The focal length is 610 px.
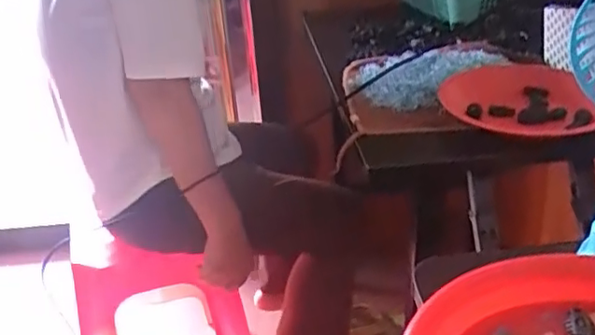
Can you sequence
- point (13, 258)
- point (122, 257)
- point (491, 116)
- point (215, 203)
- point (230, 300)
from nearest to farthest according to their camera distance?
point (491, 116)
point (215, 203)
point (122, 257)
point (230, 300)
point (13, 258)

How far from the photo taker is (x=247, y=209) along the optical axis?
3.620ft

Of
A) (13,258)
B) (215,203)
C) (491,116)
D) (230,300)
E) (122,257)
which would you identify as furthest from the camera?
(13,258)

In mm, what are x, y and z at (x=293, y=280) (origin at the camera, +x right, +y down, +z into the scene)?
(-8, 230, 1235)

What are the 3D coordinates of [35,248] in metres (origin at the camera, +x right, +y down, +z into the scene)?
(-0.798, 0.248, 1.847)

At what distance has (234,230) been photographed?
0.96 meters

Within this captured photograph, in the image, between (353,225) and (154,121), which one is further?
(353,225)

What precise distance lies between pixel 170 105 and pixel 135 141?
15.9 cm

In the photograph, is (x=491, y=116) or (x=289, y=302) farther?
(x=289, y=302)

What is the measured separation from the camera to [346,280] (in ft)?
3.94

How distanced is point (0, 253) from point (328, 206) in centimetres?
122.3

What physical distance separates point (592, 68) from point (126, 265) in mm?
853

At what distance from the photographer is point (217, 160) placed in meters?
1.06

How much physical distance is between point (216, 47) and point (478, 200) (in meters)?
1.05

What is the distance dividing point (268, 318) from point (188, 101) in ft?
2.70

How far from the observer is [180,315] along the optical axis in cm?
156.3

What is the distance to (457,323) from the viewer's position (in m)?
0.40

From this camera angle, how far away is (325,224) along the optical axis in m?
1.21

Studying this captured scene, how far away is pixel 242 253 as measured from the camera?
99.9 cm

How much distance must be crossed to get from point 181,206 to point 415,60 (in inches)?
15.97

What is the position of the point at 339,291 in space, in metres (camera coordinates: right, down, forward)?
(0.084, 0.247, 1.211)

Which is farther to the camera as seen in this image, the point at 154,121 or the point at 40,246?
the point at 40,246

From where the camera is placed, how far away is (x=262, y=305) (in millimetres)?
1515
